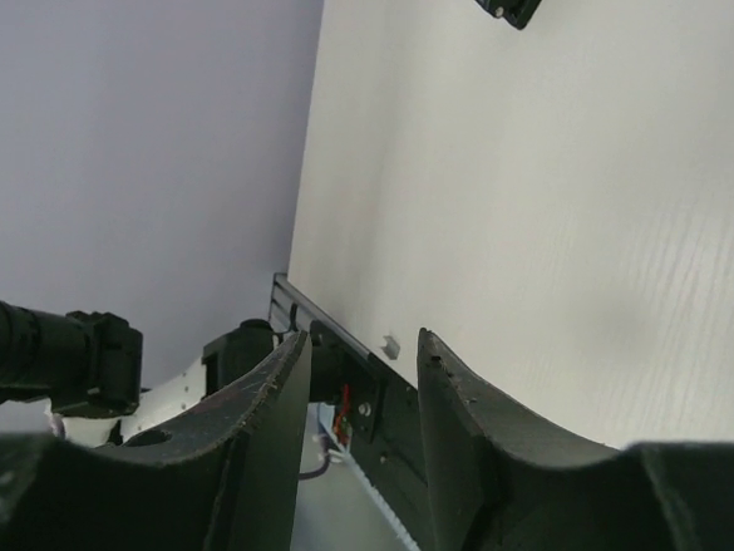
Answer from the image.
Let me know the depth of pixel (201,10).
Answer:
69.2 cm
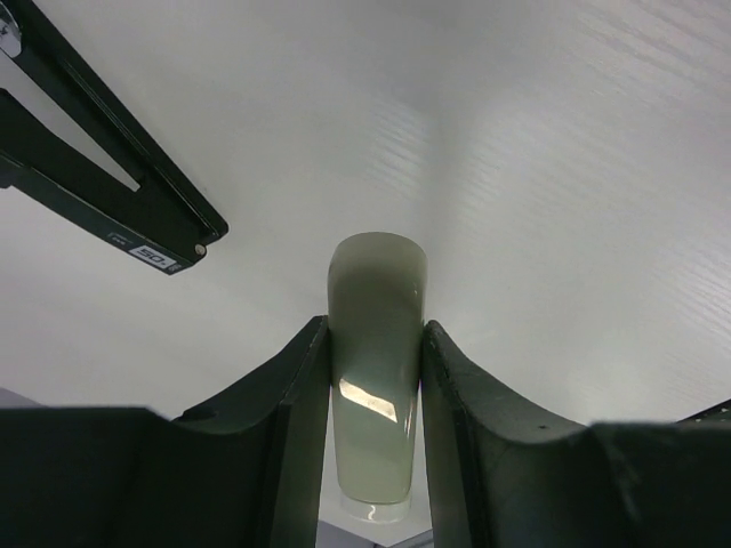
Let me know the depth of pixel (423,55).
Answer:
16.3 cm
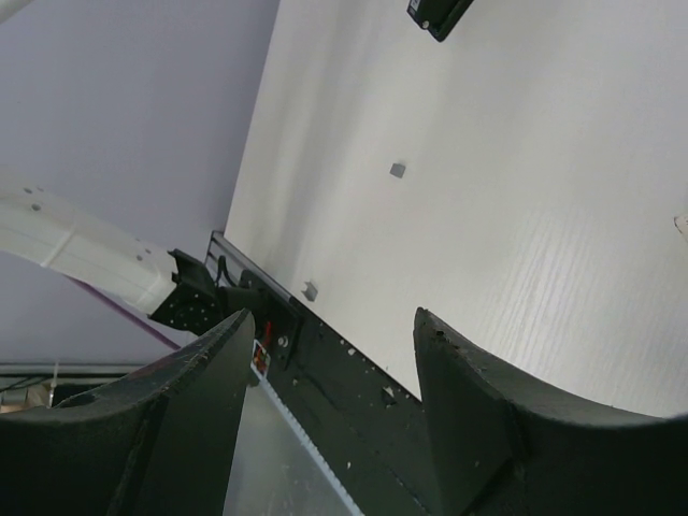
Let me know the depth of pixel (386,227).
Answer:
39.6 cm
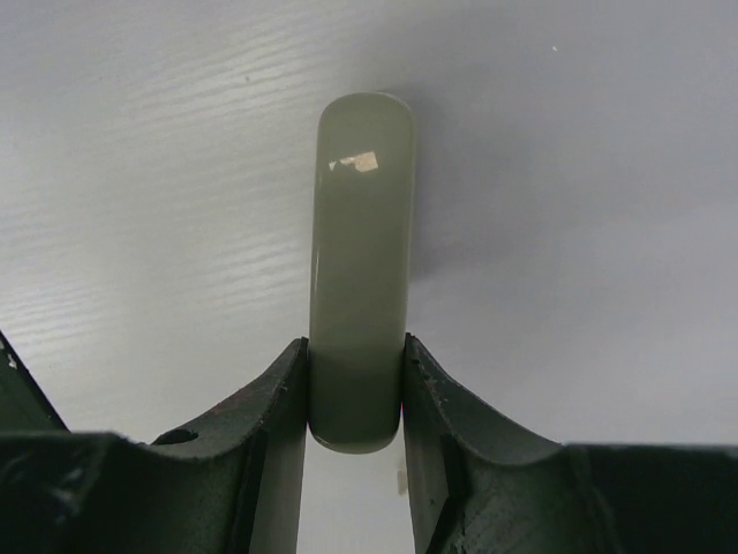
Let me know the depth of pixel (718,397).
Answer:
21.9 cm
